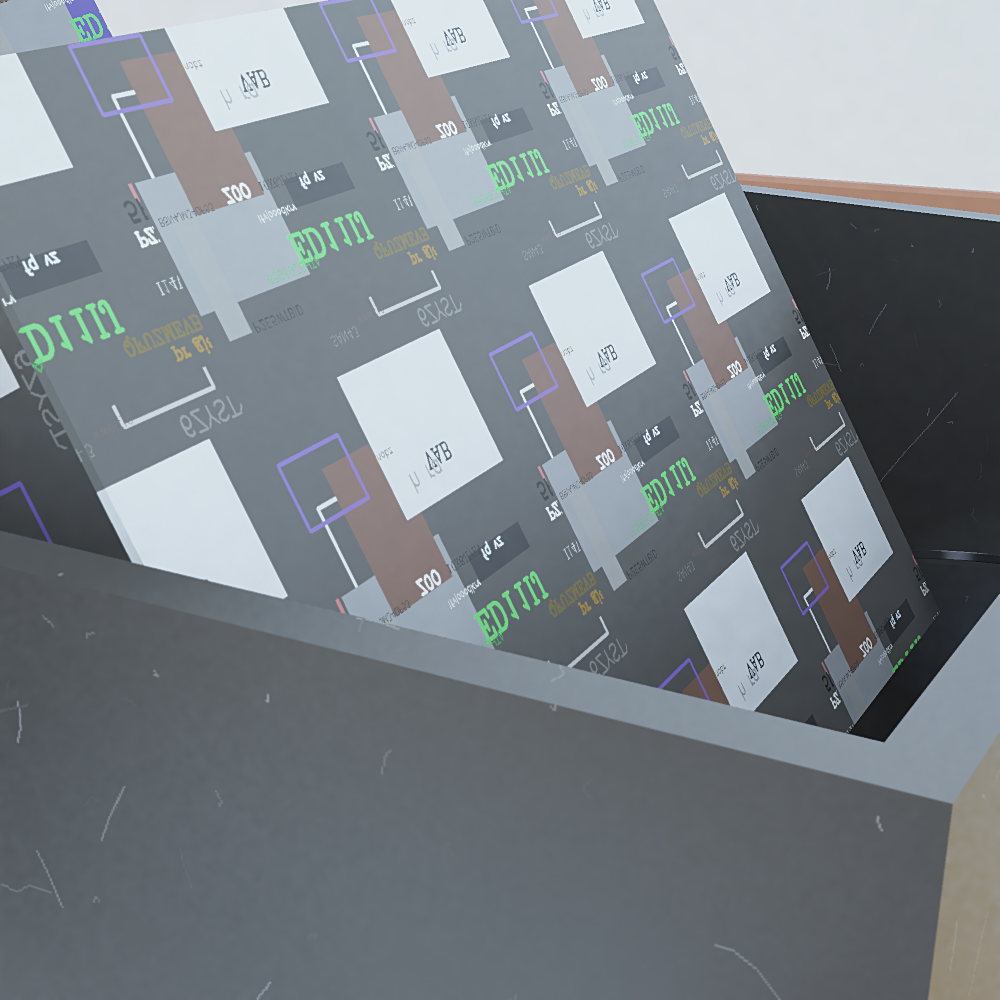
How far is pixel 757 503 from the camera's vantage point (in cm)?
38.1

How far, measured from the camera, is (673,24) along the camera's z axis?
12.194ft

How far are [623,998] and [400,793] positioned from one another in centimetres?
3.0

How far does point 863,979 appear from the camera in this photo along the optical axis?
7.00 inches

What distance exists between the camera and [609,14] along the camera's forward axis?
1.319ft

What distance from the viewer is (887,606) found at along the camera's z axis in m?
0.41

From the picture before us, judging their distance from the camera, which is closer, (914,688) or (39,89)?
(39,89)

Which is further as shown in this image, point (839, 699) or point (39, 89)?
point (839, 699)

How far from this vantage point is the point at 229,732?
0.20 m

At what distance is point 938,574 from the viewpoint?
47.3 centimetres

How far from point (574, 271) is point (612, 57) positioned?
2.57 inches

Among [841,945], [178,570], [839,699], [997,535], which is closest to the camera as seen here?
[841,945]

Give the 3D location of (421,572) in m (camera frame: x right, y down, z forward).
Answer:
(-0.012, 0.011, 0.287)

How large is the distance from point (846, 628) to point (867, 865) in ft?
0.73

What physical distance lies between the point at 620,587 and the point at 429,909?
13.7 centimetres

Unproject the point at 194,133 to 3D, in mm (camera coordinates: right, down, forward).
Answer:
(-44, -53, 279)

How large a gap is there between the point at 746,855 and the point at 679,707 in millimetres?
15

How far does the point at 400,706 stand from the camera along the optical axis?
0.636 feet

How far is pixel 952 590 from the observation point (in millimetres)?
473

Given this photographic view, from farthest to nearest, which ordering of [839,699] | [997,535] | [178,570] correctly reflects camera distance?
[997,535] → [839,699] → [178,570]

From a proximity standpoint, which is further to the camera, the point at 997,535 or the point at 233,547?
the point at 997,535

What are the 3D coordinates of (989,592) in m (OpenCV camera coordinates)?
(0.118, 0.022, 0.469)

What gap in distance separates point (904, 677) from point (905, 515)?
42 millimetres
